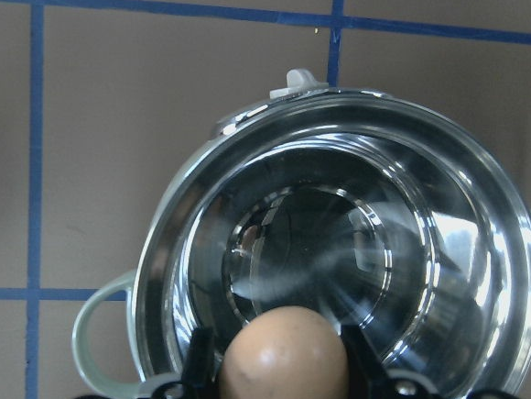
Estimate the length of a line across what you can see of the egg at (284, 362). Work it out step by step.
Physical size ≈ 4.1 cm
Endpoints: (222, 362), (346, 362)
Apparent size = 346 - 222 = 124 px
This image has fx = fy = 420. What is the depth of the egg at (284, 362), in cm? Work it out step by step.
Distance = focal length · physical size / apparent size = 420 · 4.1 / 124 = 13.9 cm
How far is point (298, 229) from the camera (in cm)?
33.5
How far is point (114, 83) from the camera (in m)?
0.345
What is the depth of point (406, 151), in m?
0.266
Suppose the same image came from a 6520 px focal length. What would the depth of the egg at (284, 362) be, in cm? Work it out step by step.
Distance = focal length · physical size / apparent size = 6520 · 4.1 / 124 = 215.6 cm
